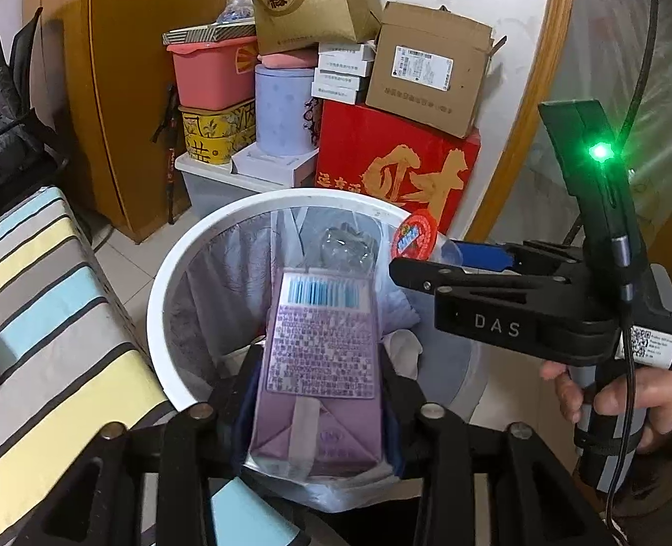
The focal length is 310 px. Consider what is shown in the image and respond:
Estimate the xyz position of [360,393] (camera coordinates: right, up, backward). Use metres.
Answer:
(0.007, -0.034, -0.082)

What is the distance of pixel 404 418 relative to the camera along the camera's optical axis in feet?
0.24

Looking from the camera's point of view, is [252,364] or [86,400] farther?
[86,400]

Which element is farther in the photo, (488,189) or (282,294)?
(488,189)

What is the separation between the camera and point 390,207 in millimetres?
275

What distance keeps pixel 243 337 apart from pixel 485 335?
237 mm

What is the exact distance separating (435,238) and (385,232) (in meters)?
0.10

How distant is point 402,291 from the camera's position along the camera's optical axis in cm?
29.1

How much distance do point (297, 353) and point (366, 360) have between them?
21 mm

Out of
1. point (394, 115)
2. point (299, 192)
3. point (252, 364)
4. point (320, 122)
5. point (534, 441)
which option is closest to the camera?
point (534, 441)

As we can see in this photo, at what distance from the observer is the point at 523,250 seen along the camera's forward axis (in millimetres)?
176

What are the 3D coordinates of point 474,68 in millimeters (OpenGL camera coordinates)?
(283, 403, -467)

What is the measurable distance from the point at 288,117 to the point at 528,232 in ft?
3.20

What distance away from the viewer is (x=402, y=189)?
753 mm

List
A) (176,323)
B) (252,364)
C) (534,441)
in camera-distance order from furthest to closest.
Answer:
(176,323), (252,364), (534,441)

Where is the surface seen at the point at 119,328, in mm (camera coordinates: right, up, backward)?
(-145, -38, -167)

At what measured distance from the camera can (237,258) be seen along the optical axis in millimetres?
266

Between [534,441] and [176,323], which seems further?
[176,323]

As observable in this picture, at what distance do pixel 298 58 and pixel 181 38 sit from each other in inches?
12.60

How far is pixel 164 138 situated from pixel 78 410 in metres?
0.90

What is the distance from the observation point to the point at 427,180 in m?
0.71

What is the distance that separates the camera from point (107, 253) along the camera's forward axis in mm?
841

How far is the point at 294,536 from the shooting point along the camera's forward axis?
0.349 ft
